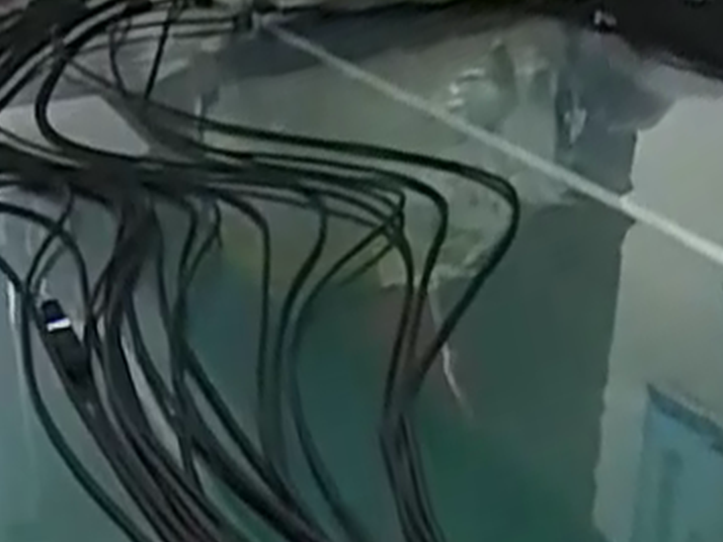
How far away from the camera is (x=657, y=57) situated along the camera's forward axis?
1637mm

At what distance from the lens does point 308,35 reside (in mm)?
1529

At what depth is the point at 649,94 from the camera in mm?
1686

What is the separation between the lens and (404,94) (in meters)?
1.520

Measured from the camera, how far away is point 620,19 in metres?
1.577

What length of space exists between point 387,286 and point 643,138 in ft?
3.094

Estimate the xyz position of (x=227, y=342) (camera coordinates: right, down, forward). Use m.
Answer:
(-0.086, 0.046, 0.862)

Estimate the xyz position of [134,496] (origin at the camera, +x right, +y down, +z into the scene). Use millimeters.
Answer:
(-102, 102, 597)

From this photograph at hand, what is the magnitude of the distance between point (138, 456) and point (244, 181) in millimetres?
431

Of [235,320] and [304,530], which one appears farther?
[235,320]

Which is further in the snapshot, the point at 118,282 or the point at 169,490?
the point at 118,282

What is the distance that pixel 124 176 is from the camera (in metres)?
0.997

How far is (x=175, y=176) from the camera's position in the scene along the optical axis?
99.5cm

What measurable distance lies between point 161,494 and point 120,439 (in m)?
0.052

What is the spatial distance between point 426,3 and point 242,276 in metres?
0.757

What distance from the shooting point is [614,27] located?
1.539 m

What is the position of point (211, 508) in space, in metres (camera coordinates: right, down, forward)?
(-0.064, 0.102, 0.568)

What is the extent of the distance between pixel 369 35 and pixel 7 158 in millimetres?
687

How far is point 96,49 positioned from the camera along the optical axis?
1.364m

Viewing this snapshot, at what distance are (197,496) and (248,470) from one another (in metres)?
0.042
